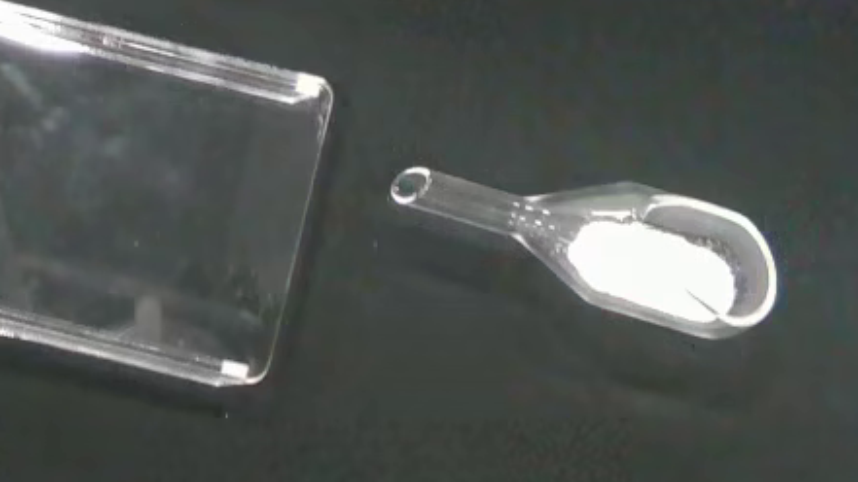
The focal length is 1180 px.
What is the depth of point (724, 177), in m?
0.352
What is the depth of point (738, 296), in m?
0.329
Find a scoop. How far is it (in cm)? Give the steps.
Position in the image: (672, 261)
Edge pixels: (395, 177), (775, 291)
Apparent size = √((775 − 395)² + (291 − 177)²) = 397 px
Real size ≈ 10.7 cm
Depth = focal length × real size ÷ apparent size = 1180 × 10.7 ÷ 397 = 31.8 cm
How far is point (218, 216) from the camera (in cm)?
33.1
